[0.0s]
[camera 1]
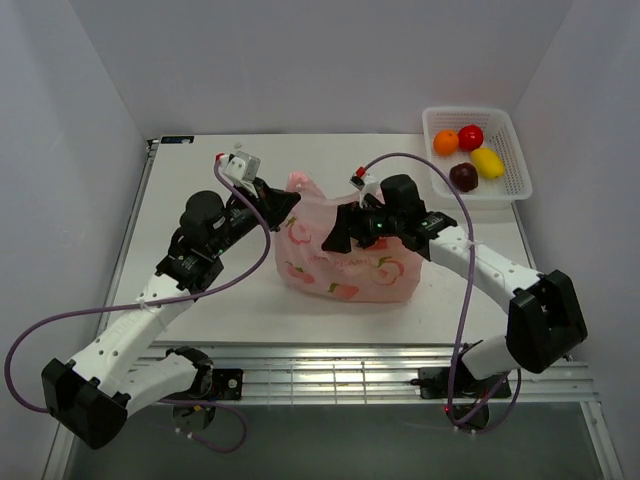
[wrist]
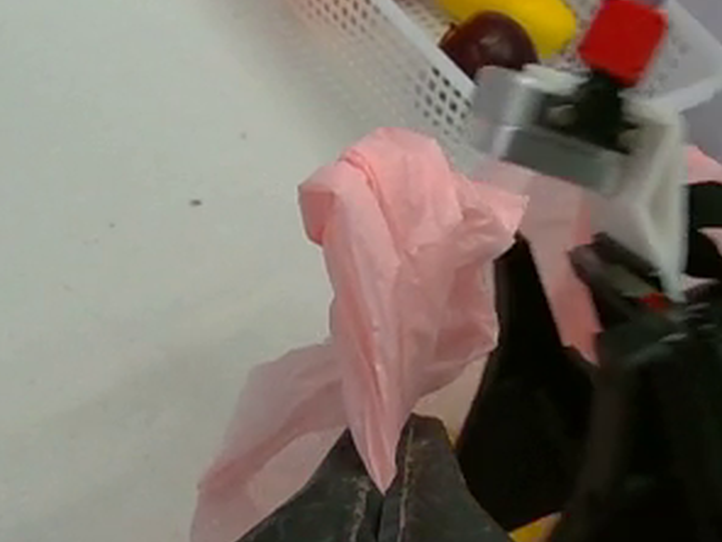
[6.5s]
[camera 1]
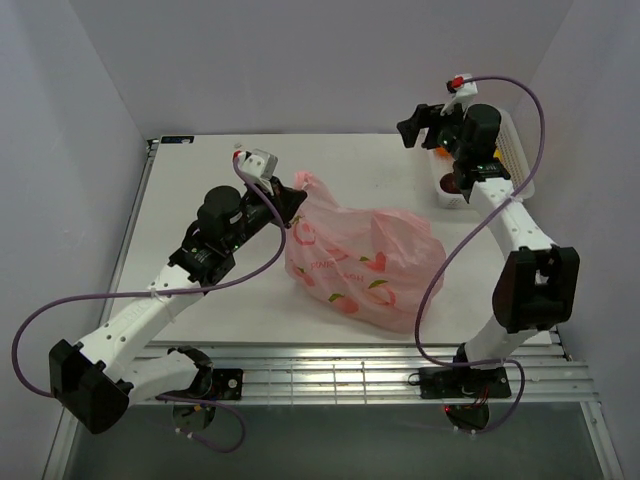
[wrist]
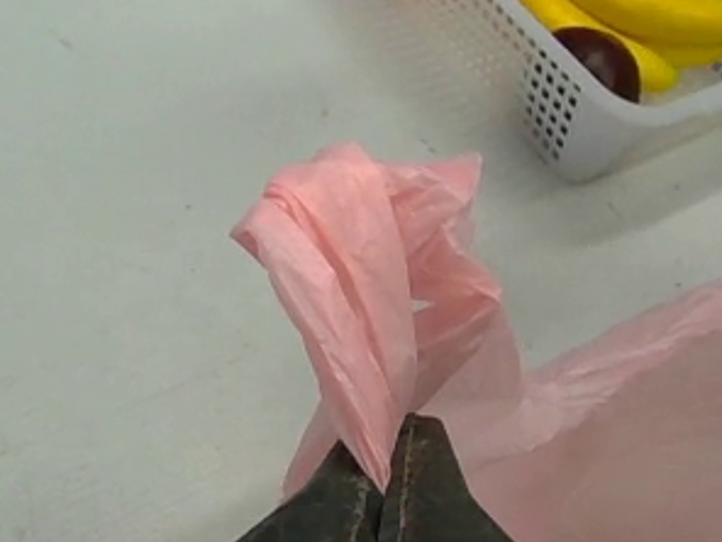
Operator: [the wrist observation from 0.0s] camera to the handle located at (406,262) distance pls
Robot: roughly 0.132 m
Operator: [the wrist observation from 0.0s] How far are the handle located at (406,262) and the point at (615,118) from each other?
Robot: roughly 0.138 m
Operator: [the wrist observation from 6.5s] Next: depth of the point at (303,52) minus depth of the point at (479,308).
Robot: roughly 0.522 m
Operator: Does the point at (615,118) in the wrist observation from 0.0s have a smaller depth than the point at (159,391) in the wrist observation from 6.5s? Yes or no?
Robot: yes
